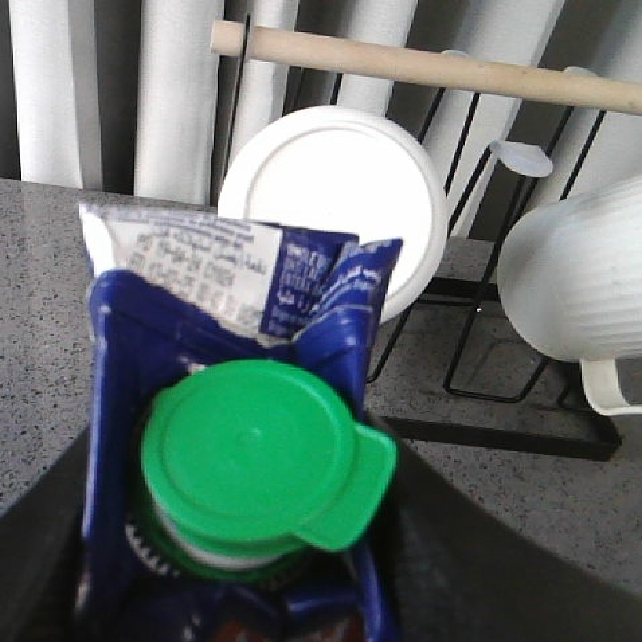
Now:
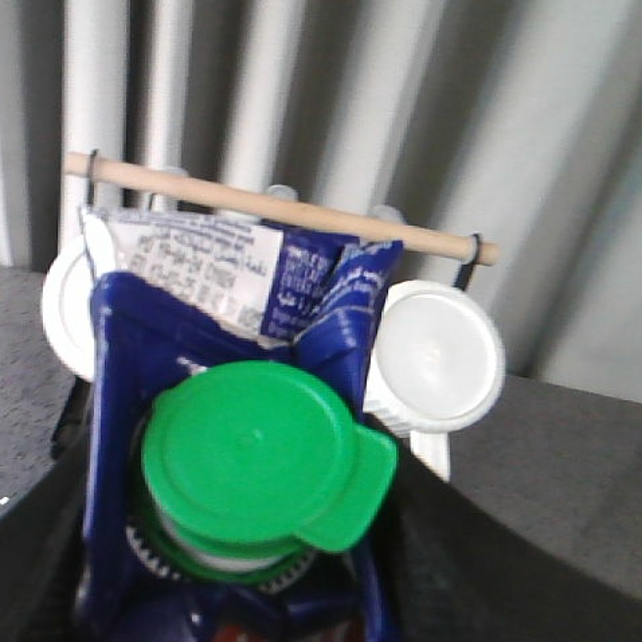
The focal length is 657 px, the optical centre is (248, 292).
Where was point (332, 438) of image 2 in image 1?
moved
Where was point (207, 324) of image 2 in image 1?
moved
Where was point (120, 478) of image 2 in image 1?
on the gripper
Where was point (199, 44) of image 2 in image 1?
out of view
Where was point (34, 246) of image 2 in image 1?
[109, 163]
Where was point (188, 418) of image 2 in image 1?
moved
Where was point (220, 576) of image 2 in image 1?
moved
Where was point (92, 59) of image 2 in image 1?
out of view
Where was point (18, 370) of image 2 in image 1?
hidden
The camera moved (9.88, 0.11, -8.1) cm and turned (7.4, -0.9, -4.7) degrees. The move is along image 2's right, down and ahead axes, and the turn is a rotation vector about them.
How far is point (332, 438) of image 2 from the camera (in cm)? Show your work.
In image 1: it moved, so can't triangulate
Depth ≈ 8.5 cm
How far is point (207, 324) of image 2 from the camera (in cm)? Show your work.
In image 1: it moved, so can't triangulate
Depth ≈ 9.6 cm
